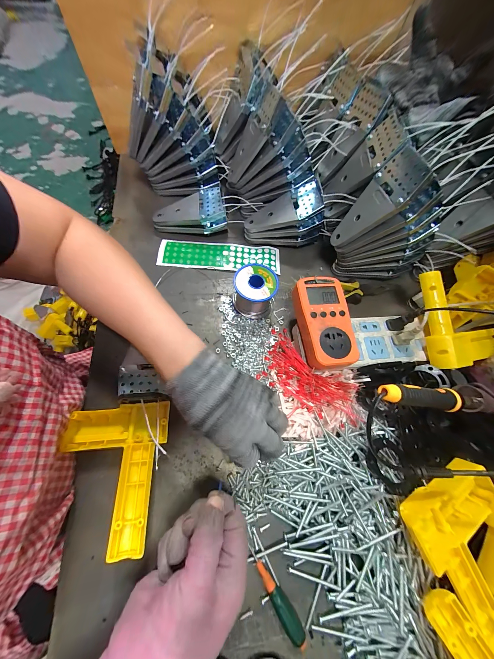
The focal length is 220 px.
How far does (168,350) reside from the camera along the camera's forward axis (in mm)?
238

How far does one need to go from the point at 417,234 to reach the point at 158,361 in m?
0.408

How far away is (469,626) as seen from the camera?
0.683 feet

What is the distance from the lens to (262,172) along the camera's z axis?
39.1cm

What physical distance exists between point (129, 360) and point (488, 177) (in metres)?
0.577

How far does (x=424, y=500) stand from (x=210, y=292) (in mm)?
381

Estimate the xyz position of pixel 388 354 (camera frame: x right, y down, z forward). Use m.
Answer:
(0.212, 0.038, 0.335)

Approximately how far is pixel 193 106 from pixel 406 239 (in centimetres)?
43.1

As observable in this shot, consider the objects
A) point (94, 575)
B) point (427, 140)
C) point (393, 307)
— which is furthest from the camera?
point (393, 307)

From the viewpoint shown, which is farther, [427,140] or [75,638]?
[427,140]

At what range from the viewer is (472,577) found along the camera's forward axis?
8.91 inches

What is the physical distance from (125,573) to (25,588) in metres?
0.084

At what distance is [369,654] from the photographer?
229mm

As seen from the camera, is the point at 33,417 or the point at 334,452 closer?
the point at 33,417

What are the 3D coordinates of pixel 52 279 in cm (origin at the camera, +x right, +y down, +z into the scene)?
(-22.3, -5.7, 25.7)

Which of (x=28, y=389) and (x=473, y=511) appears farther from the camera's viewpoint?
(x=473, y=511)

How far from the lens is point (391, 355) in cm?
33.5

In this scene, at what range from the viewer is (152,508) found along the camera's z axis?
10.53 inches

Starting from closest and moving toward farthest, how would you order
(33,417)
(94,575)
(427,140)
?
1. (33,417)
2. (94,575)
3. (427,140)

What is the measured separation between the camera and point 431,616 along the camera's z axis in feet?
0.699

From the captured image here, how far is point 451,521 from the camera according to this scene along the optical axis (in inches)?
9.74

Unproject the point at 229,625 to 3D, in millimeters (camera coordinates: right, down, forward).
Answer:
(-13, 223, 169)

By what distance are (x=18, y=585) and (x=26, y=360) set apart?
0.657 feet
